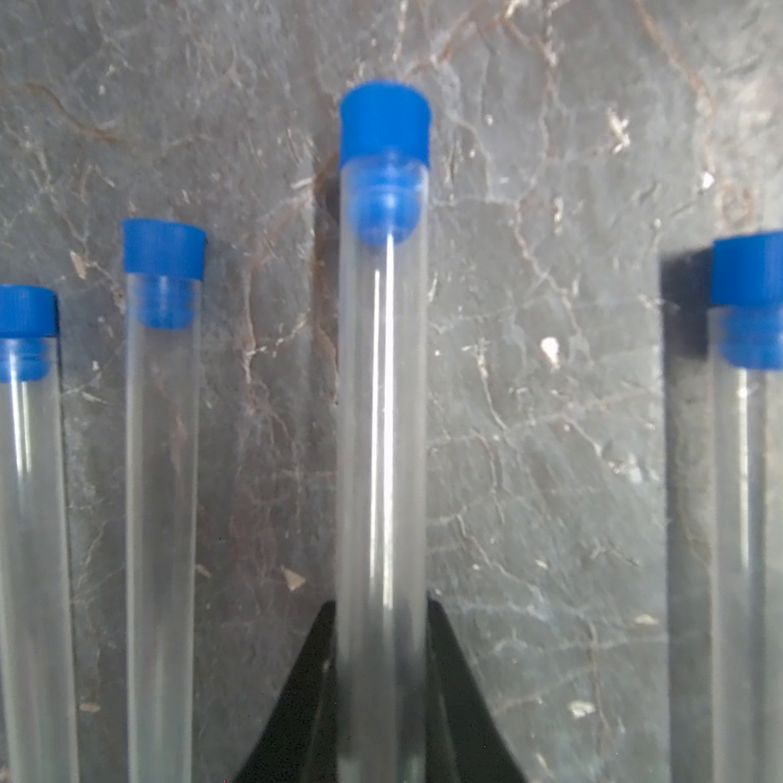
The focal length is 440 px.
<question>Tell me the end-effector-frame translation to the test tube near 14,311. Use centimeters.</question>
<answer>left by 8.3 cm / up by 5.6 cm / forward by 3.3 cm</answer>
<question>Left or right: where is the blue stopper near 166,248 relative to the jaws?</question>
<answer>left</answer>
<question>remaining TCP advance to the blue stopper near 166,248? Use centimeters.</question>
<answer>3.1 cm</answer>
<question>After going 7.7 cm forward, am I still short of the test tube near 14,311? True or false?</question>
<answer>false</answer>
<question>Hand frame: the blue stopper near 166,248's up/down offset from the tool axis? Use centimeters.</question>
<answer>up by 7.0 cm</answer>
